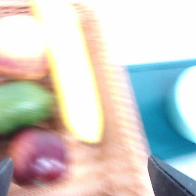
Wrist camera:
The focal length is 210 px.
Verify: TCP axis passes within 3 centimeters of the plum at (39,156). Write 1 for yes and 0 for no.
0

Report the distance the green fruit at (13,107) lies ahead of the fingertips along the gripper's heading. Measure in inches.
Estimated 4.0 inches.

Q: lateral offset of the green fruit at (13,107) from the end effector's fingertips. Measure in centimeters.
Probably 7.1 centimeters to the left.

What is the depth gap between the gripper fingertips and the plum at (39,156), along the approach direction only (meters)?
Looks like 0.071 meters.

